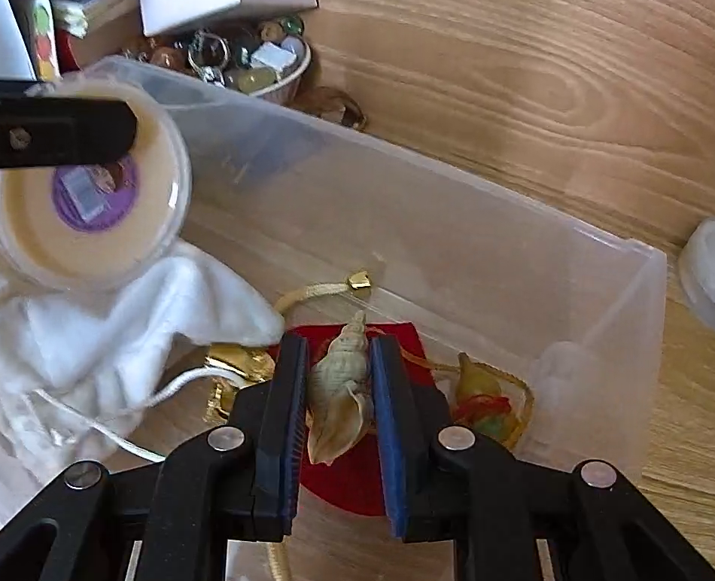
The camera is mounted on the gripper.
Operator: Distance of the seashell at pixel x=342, y=387 from the lens?
Robot: 0.108 meters
Operator: How far does the point at x=53, y=400 sit from the seashell at pixel x=342, y=387?
Robot: 0.083 meters
Operator: Along the camera's viewing axis, how much farther is the point at x=689, y=497 than the point at x=53, y=400?
Robot: 0.043 meters
Operator: How far apart are the point at x=558, y=284 and the point at x=689, y=497 in real space, point to point?
Robot: 0.123 meters
Operator: i need the depth for the point at x=397, y=162
Robot: 0.151 meters
Operator: Does the point at x=101, y=329 lie beyond 0.2 meters of the camera? Yes or no?
Robot: no
Operator: Estimate depth: the point at x=260, y=345.
Robot: 0.153 meters
